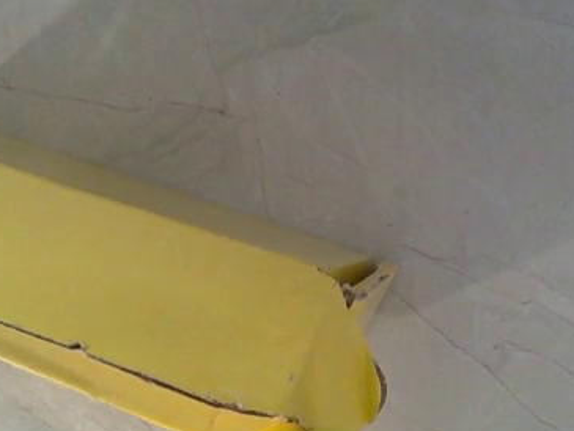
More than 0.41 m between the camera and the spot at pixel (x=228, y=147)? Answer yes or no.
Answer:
No.
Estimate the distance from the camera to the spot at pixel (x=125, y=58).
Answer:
It's roughly 0.258 m from the lens.
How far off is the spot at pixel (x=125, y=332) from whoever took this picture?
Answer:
Around 0.102 m.
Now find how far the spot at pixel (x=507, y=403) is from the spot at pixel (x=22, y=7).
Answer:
The distance is about 0.255 m.
